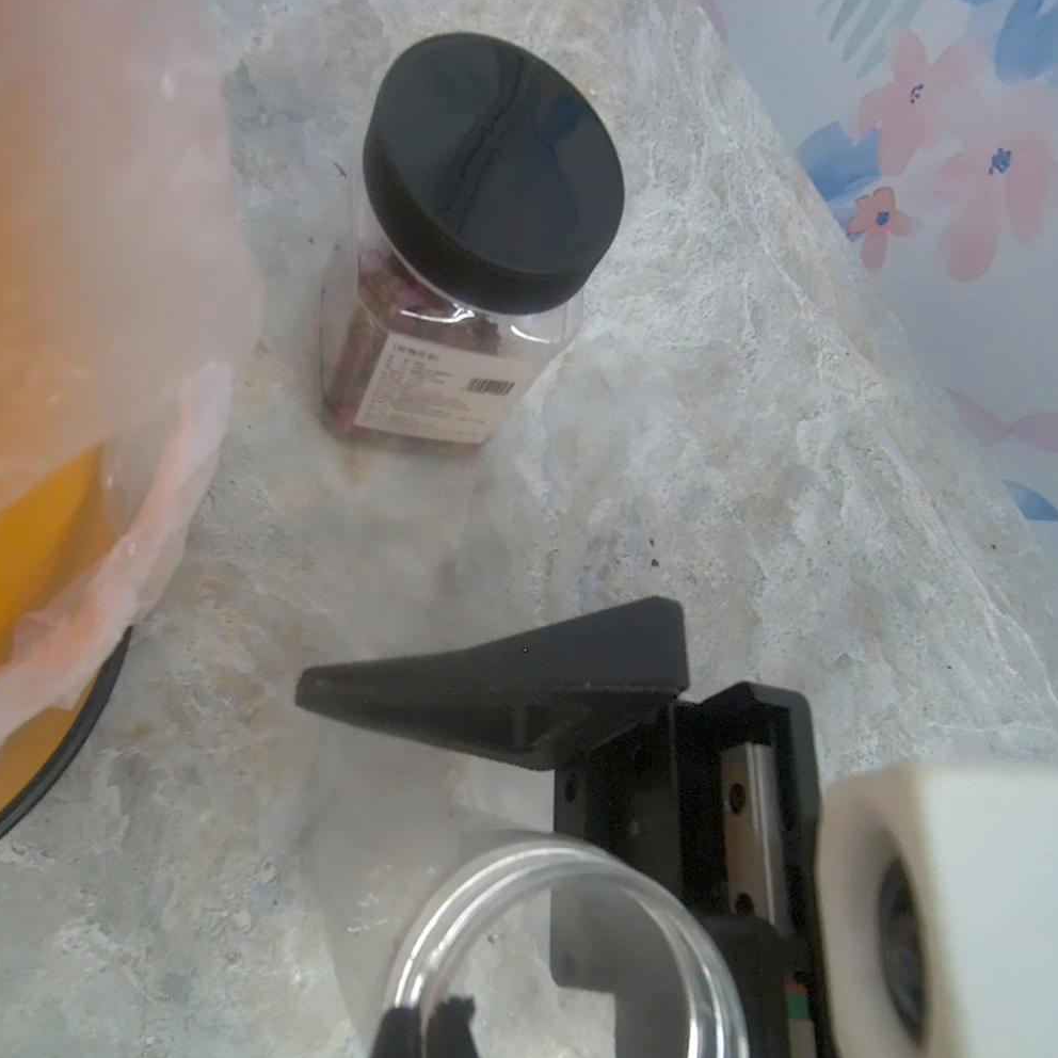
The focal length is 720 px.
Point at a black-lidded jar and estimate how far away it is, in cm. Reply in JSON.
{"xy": [484, 224], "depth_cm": 21.4}
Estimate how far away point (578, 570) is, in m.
0.333
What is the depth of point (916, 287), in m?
0.489
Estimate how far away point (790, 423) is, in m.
0.400
